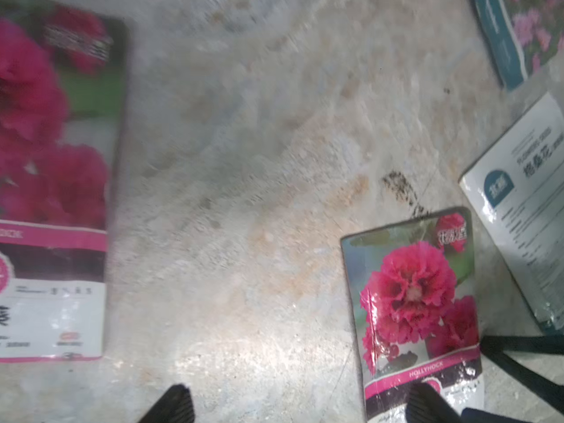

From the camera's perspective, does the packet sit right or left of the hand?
right
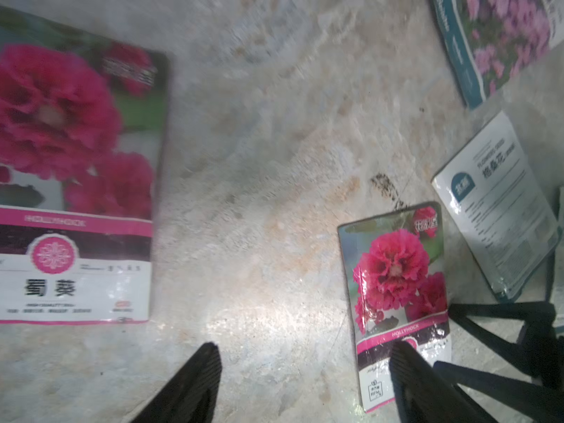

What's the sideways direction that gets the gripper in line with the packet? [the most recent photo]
right
